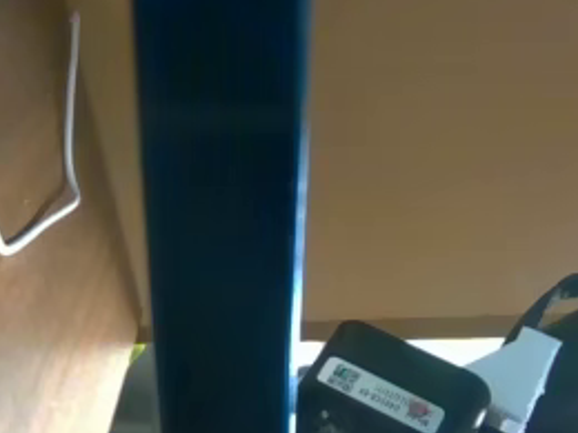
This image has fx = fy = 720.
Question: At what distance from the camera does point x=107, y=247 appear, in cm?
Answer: Roughly 89.0 centimetres from the viewpoint.

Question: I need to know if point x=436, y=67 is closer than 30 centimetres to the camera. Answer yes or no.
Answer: No

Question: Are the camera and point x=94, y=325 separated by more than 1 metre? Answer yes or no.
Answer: No

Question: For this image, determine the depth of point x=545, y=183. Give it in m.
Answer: I'd say 0.896 metres.

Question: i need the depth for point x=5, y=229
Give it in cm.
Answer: It's roughly 61.0 centimetres from the lens.

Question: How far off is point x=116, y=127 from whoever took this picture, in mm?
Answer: 894 millimetres from the camera.

